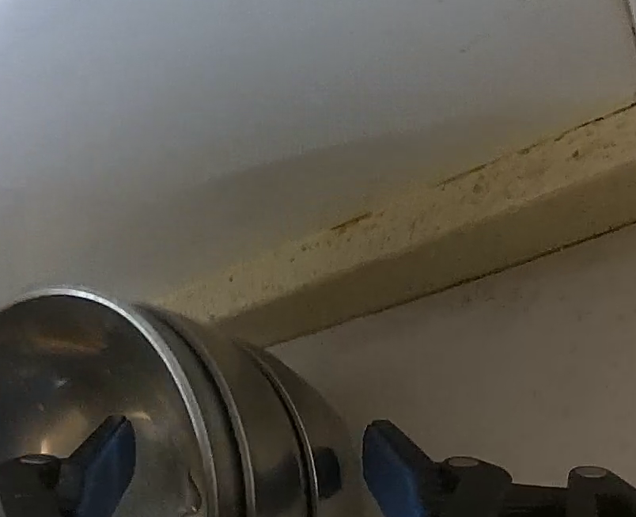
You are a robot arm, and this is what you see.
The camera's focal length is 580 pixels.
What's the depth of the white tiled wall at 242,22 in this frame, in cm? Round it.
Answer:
11 centimeters
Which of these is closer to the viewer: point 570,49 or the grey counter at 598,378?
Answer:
point 570,49
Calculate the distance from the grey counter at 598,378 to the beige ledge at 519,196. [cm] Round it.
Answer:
6 centimeters
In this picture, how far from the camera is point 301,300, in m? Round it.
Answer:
0.20 meters
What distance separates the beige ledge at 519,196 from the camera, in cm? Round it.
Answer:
16 centimeters
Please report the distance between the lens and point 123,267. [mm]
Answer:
200 millimeters
